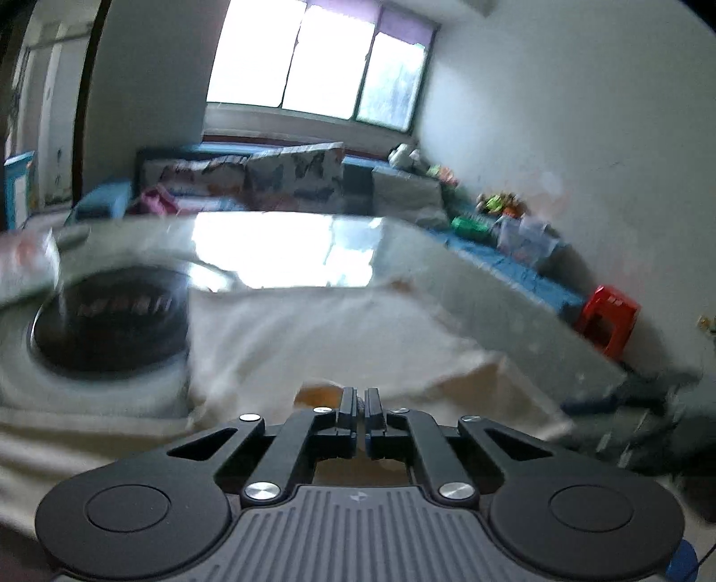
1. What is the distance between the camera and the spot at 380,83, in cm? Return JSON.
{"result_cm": 264.6}
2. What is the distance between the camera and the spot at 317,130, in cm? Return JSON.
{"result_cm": 255.2}
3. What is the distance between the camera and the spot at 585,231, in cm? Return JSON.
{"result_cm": 176.0}
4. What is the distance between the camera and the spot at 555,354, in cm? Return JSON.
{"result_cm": 40.2}
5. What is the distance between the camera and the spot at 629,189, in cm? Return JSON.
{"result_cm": 141.9}
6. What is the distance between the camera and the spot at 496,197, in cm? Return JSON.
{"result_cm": 228.7}
